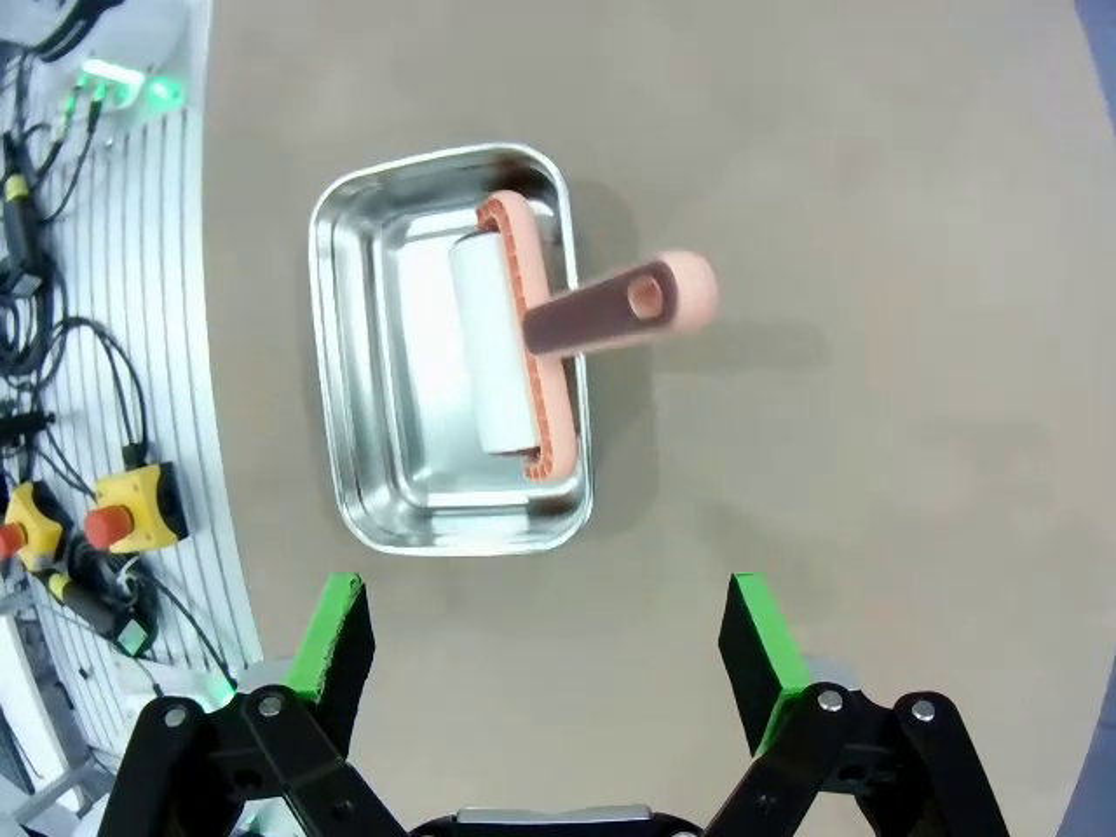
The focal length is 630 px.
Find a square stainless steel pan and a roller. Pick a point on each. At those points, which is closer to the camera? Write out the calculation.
Square stainless steel pan: pixel (421, 489), depth: about 34.2 cm
Roller: pixel (517, 332), depth: about 27.9 cm
Depths: 27.9 < 34.2
Answer: roller
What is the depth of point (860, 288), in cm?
29.7
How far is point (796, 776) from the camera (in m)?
0.079
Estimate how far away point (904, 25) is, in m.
0.271
